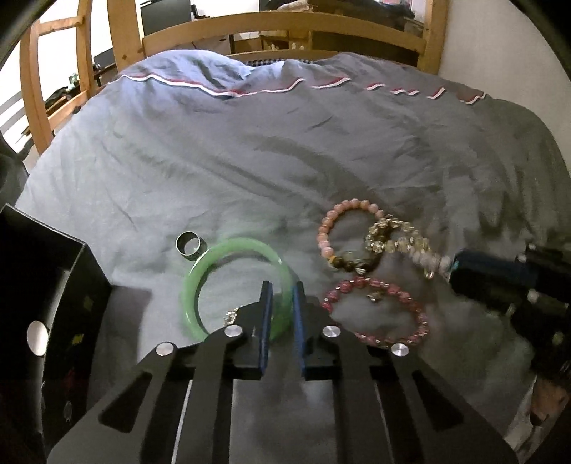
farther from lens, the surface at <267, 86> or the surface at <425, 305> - the surface at <267, 86>
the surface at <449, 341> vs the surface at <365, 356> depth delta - 4.3 centimetres
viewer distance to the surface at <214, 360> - 6.3 centimetres
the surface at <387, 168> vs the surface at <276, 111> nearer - the surface at <387, 168>
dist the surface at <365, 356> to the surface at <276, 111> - 27.7 centimetres
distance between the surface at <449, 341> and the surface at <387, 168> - 16.2 centimetres
